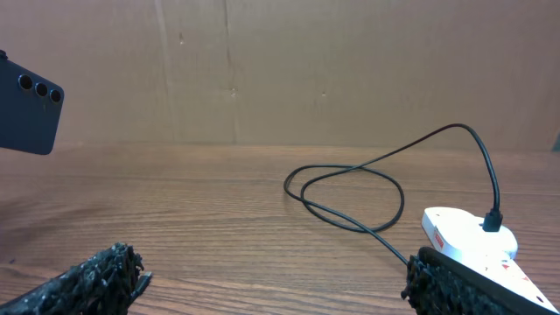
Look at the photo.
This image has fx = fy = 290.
gripper-frame offset to the phone	233 mm to the left, 12 mm up, 191 mm forward.
